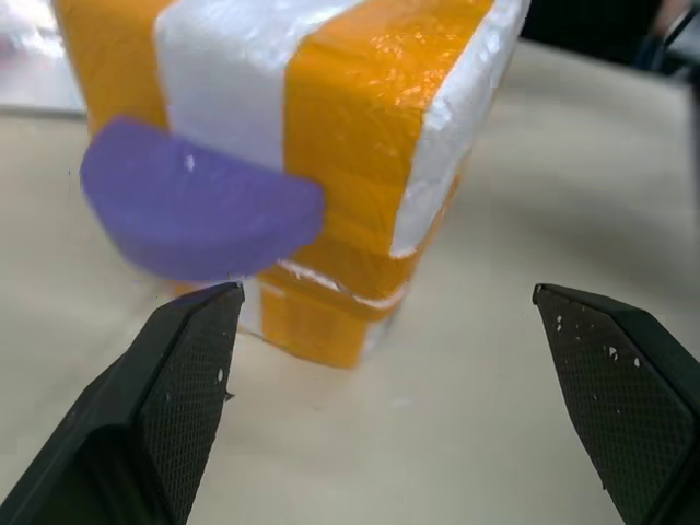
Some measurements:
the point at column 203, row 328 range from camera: 7.9 cm
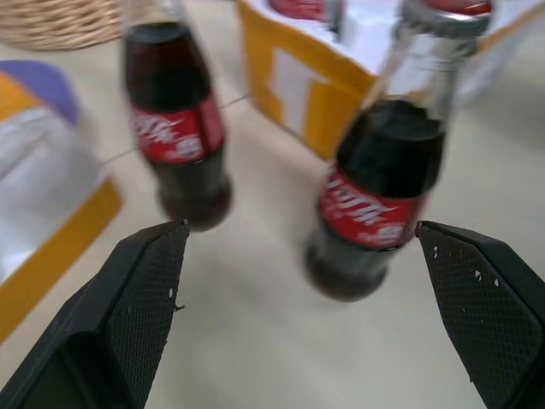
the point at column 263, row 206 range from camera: 25.7 cm
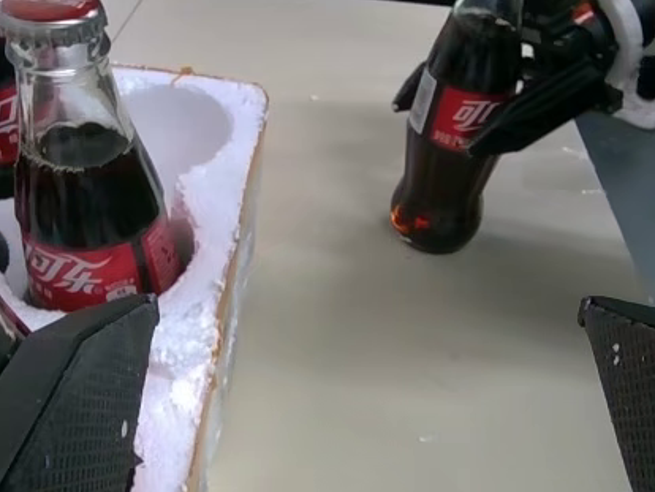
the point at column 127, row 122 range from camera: 19.1 cm
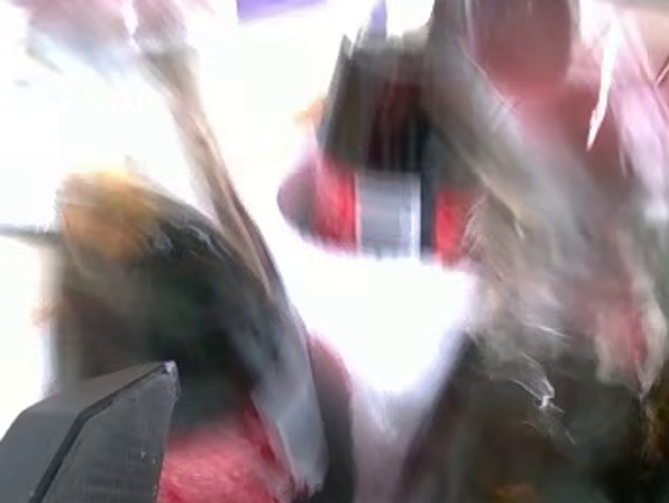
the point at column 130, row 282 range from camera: 11.6 cm
